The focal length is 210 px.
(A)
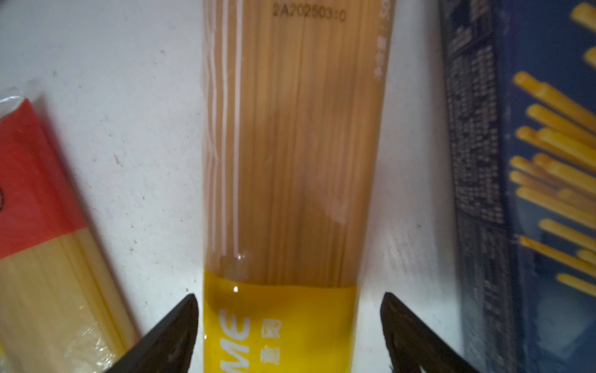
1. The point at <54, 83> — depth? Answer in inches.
approximately 5.0 in
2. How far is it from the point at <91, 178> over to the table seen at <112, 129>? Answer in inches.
approximately 1.4 in
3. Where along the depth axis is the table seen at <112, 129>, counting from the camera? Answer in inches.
approximately 4.9 in
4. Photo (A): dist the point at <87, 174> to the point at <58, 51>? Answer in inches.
approximately 2.7 in
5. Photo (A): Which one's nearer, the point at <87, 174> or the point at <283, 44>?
the point at <283, 44>
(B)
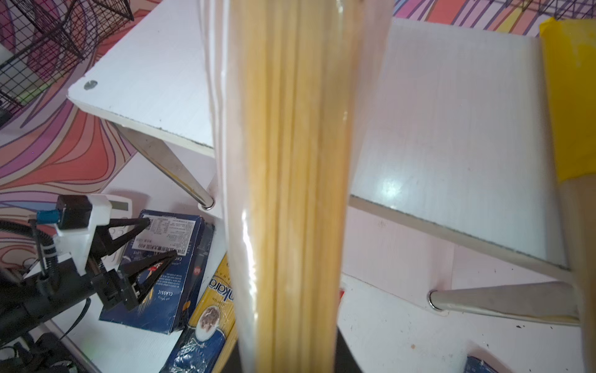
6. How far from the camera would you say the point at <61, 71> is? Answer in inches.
approximately 17.1 in
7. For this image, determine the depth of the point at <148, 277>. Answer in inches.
approximately 12.4 in
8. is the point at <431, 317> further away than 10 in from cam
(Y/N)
Y
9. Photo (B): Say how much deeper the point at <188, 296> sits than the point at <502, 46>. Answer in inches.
approximately 8.5 in
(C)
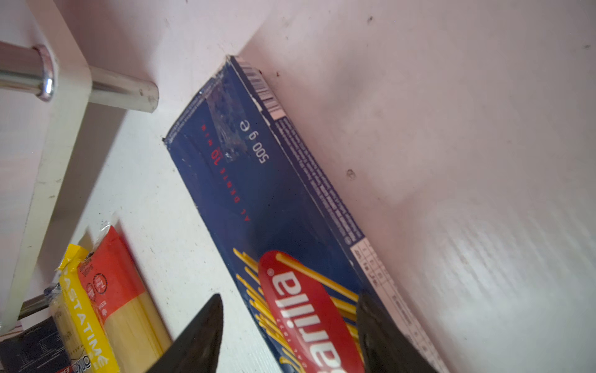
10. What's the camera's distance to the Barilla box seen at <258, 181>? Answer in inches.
approximately 4.3 in
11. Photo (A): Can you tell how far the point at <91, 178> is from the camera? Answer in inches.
approximately 5.2 in
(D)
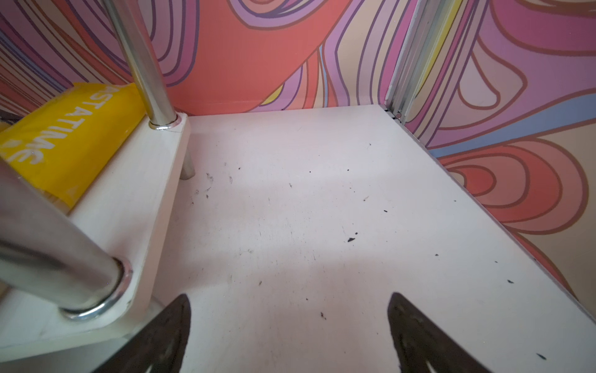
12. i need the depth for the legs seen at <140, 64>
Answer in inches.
approximately 7.4 in
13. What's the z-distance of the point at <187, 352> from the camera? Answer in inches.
approximately 6.0 in
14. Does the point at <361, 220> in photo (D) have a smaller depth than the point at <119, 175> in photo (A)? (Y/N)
N
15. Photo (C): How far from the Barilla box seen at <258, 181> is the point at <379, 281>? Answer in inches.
approximately 2.9 in
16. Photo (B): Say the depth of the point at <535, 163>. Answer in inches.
approximately 5.5 in
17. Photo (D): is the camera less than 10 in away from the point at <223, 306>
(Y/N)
Y
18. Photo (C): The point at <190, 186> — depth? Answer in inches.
approximately 5.1 in
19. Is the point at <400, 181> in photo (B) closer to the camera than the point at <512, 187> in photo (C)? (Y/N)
N
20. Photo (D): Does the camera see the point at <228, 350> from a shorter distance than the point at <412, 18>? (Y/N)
Y
